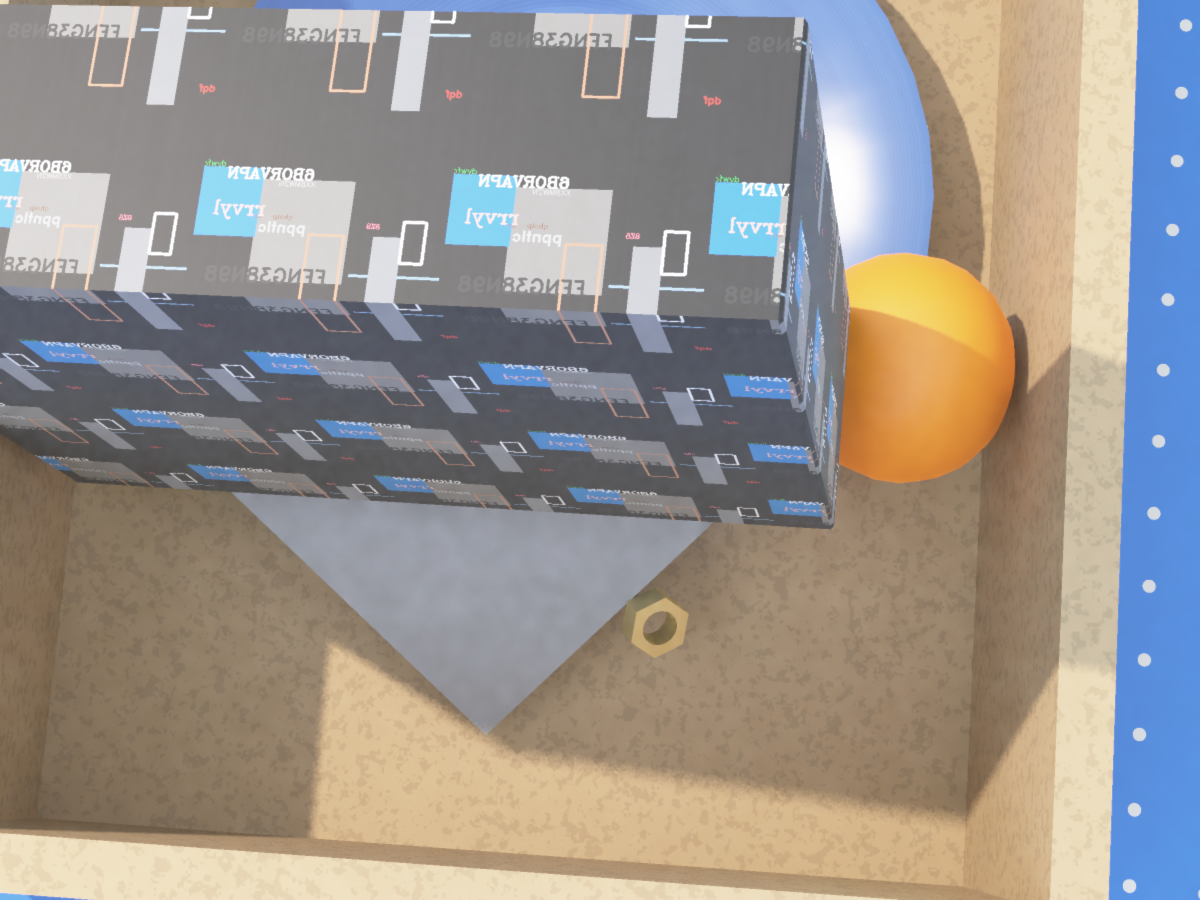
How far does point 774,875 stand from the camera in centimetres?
58.4

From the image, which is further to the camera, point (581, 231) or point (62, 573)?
point (62, 573)

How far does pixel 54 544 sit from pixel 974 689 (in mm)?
273

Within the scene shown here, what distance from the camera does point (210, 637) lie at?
2.022 ft

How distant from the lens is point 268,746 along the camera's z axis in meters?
0.611

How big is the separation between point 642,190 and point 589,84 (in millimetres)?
25

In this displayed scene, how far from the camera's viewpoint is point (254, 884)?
490 millimetres

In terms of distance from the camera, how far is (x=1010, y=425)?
583 millimetres

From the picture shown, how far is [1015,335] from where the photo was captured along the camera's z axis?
585 mm

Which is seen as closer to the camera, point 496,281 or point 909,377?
point 496,281

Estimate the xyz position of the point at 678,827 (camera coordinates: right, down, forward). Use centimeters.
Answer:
(2.3, 11.1, 60.8)

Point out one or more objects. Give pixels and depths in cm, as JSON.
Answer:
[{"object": "box", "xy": [424, 258], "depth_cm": 39.6}]

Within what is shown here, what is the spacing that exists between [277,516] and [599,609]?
3.75 inches

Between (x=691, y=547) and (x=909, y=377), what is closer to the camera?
(x=909, y=377)

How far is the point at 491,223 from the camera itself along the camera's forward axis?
396mm

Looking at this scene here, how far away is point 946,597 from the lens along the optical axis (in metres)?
0.619

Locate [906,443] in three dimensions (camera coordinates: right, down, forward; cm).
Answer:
(8.2, -0.2, 55.0)

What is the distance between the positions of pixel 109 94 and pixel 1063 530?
0.247 meters
